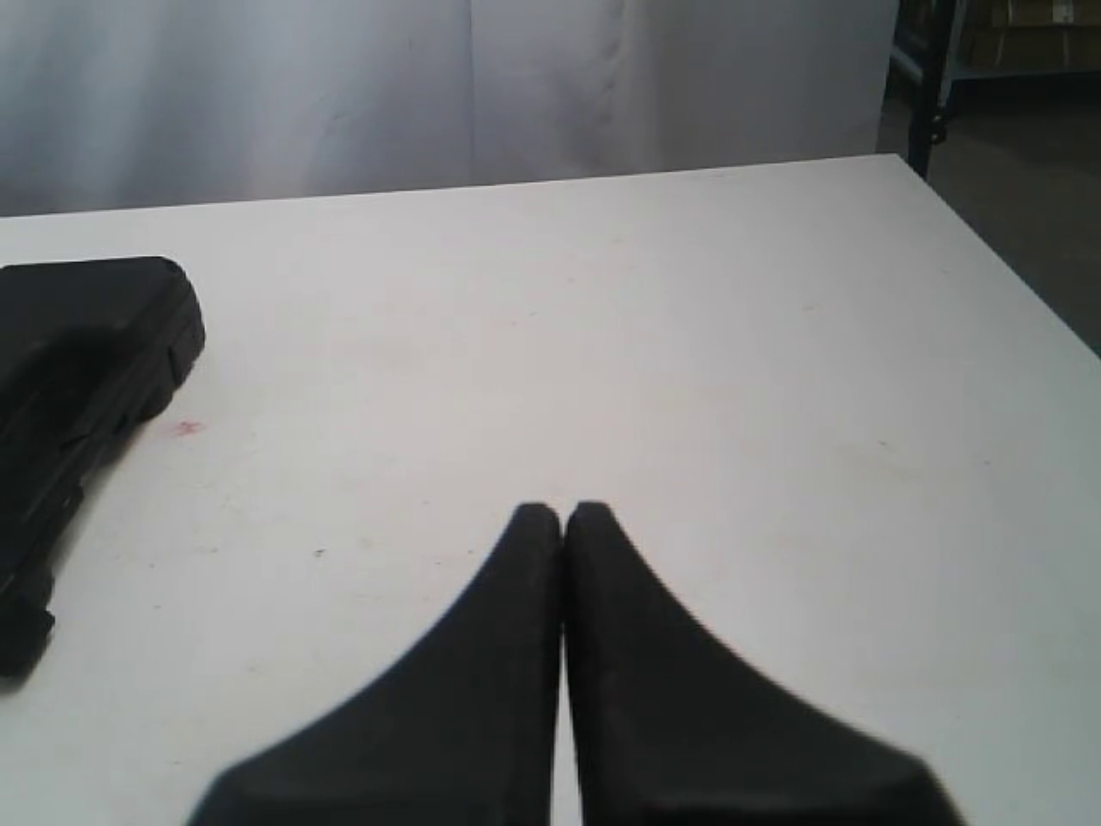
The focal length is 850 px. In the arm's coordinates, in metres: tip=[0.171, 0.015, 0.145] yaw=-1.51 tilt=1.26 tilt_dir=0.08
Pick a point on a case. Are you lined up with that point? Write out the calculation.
Case: at (67, 369)
Going straight down, the gripper lands: below the image
Error right in the image ≈ -0.240 m
Error up in the image ≈ 0.257 m
Image right, in the arm's axes = (cos(yaw), sin(yaw)) = (cos(-1.51), sin(-1.51)) = (0.061, -0.998)
Image up, in the arm's axes = (-sin(yaw), cos(yaw)) = (0.998, 0.061)
Move = error right × image right + error up × image up = -0.240 × (0.061, -0.998) + 0.257 × (0.998, 0.061) = (0.242, 0.255) m
Goal = tip + move = (0.171, 0.015) + (0.242, 0.255) = (0.413, 0.270) m
Distance to move = √(0.242² + 0.255²) = 0.352 m
Lined up (within 0.02 m)? 0.352 ≥ 0.02, so no
